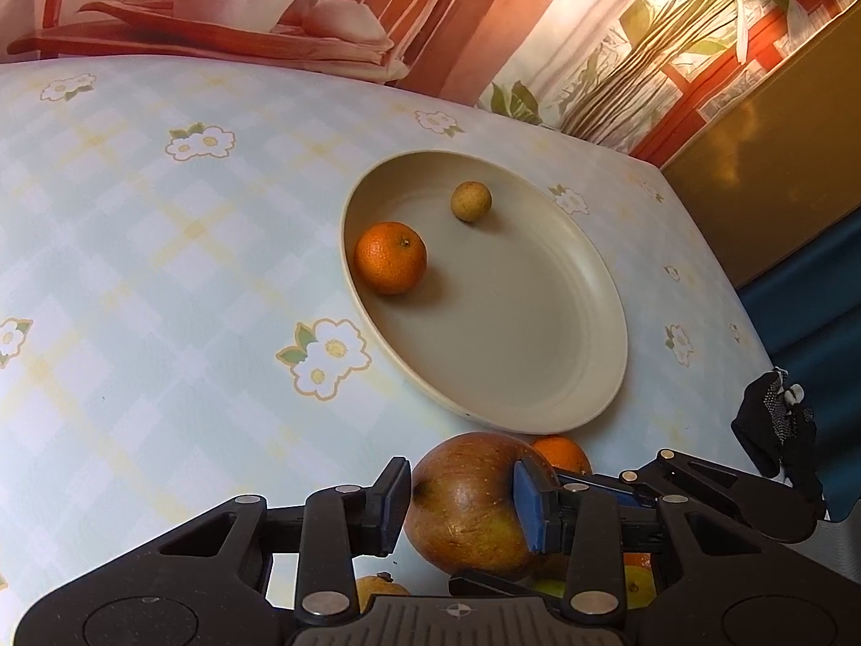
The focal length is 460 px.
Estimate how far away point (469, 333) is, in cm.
25.8
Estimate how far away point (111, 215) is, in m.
0.179
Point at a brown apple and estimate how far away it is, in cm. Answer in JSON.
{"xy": [460, 522], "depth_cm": 14.5}
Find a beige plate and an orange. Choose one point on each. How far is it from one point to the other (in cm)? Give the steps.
Beige plate: at (511, 332), depth ≈ 27.4 cm
Orange: at (389, 252), depth ≈ 21.6 cm
Offset in the image plane ≈ 7.4 cm
Depth offset = 27.4 - 21.6 = 5.8 cm
Total distance = sqrt(offset in the image plane^2 + depth offset^2) = sqrt(7.4^2 + 5.8^2) = 9.4 cm
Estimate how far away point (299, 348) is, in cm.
20.7
